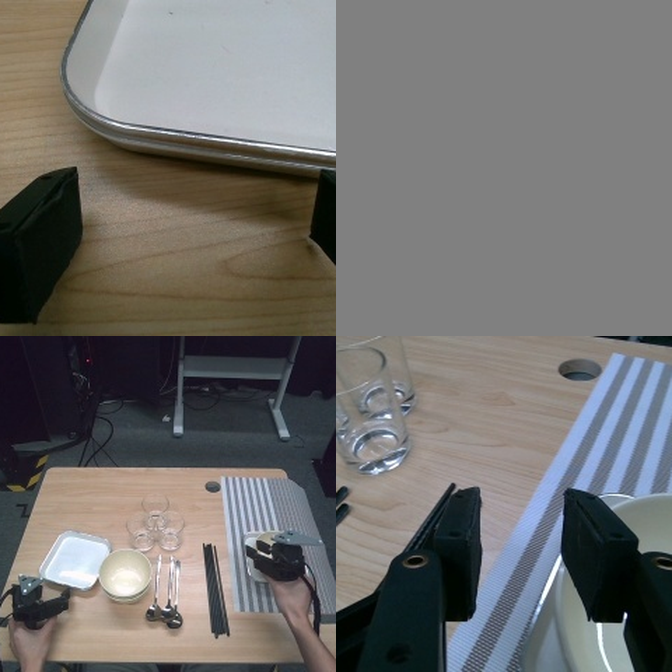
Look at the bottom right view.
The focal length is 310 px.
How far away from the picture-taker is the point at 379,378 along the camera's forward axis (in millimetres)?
220

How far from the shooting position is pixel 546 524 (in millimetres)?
229

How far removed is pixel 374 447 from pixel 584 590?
0.22m

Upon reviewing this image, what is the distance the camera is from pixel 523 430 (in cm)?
29.7

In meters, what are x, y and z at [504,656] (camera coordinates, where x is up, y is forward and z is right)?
(-0.088, 0.176, 0.000)

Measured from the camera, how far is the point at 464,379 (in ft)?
1.18

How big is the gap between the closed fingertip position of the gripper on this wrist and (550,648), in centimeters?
10.3

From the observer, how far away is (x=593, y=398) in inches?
12.62

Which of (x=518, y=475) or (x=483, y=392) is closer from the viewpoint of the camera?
(x=518, y=475)

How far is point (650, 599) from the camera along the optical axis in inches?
2.46

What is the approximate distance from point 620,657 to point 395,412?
237 millimetres

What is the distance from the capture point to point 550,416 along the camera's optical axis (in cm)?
30.7

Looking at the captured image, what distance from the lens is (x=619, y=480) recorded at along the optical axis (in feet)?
0.82

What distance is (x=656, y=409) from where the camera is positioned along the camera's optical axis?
30.3cm

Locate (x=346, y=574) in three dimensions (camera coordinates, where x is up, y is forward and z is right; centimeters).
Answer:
(-5.1, 21.4, -11.3)

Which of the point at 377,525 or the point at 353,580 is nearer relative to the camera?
the point at 353,580

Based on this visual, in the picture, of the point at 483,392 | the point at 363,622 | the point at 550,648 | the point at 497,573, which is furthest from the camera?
the point at 483,392

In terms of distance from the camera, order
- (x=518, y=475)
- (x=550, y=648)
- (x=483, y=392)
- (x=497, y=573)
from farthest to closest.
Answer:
(x=483, y=392) > (x=518, y=475) > (x=497, y=573) > (x=550, y=648)

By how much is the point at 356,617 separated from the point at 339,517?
8.27 inches

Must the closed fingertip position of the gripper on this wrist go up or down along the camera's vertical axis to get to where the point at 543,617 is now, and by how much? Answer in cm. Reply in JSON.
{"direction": "down", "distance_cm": 6.4}

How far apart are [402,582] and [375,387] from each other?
20.1 cm

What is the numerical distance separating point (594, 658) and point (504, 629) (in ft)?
0.17

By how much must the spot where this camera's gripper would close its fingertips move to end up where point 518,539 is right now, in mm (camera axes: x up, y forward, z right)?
(-20, 110, 4)

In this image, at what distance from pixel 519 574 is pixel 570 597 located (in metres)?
0.08

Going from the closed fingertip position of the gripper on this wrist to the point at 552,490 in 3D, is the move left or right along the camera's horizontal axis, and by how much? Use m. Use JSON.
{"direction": "right", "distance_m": 0.033}

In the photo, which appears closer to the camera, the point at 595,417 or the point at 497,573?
the point at 497,573

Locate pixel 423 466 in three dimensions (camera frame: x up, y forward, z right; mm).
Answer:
(34, 275, -73)
